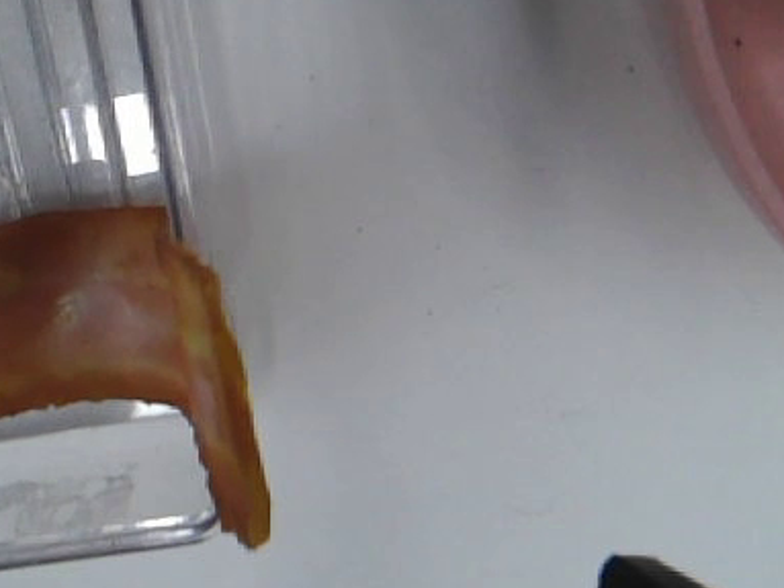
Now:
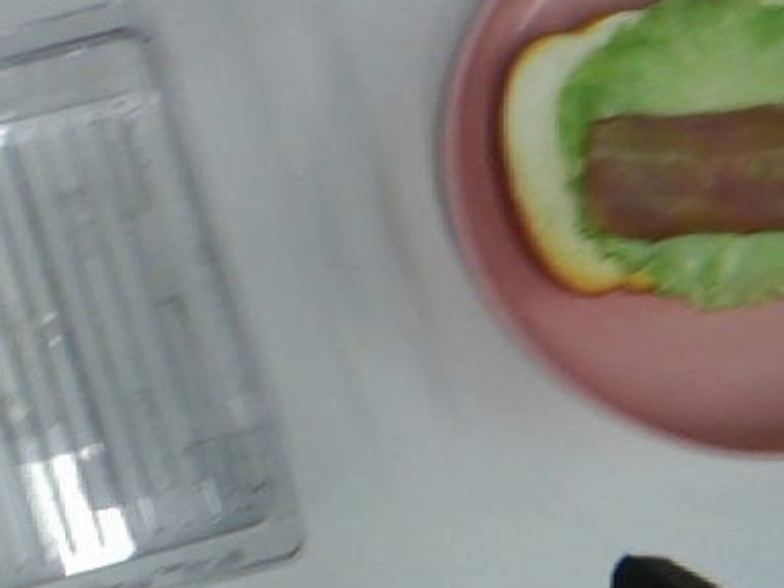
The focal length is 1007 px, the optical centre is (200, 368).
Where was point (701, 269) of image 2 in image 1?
out of view
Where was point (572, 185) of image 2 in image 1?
out of view
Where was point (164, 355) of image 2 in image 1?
[46, 94]
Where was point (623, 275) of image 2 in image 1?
out of view
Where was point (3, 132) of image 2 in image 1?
out of view
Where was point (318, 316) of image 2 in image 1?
[338, 42]
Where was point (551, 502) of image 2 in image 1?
[700, 414]
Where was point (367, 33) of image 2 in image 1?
out of view
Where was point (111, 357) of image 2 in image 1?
out of view
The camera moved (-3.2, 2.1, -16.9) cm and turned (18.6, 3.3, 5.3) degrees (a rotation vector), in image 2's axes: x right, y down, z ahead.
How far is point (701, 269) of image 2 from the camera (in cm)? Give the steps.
In image 1: out of view, so can't triangulate
Depth by eye ~ 35.8 cm
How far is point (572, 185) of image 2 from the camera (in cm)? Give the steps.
In image 1: out of view, so can't triangulate
Depth by eye ~ 35.8 cm
